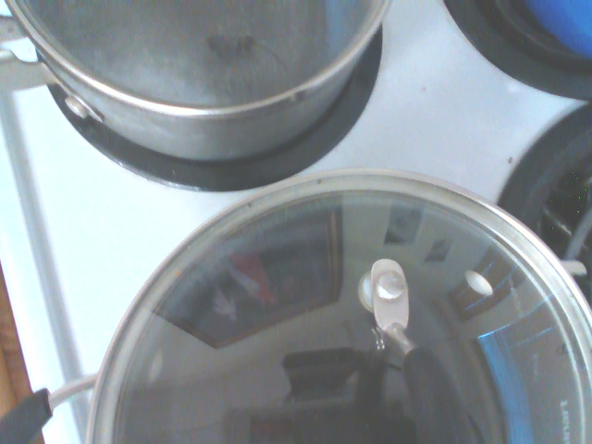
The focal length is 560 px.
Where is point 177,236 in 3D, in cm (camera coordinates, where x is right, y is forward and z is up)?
(-6.2, 29.0, -1.0)

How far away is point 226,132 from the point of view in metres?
0.232

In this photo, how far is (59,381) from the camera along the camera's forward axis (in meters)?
0.274

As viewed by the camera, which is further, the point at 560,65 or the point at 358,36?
the point at 560,65

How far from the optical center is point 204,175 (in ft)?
0.958

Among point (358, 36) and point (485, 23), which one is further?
point (485, 23)

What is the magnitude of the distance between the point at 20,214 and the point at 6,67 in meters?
0.071

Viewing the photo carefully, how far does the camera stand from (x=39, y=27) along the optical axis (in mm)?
201

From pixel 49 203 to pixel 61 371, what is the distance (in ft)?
0.272

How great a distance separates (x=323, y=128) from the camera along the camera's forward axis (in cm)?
30.2

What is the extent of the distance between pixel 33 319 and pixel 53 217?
0.050 m

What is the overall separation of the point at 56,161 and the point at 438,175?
0.203 meters

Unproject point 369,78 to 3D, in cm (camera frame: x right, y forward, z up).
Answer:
(4.0, 31.0, 7.7)

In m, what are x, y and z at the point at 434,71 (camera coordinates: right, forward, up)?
(0.078, 0.320, 0.083)

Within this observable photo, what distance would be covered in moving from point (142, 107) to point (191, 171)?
88 millimetres

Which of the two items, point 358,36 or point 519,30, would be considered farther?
point 519,30

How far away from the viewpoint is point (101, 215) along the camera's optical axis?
0.938ft

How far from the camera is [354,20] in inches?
9.01

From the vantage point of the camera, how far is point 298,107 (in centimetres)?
23.1

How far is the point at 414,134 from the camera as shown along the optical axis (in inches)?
12.43
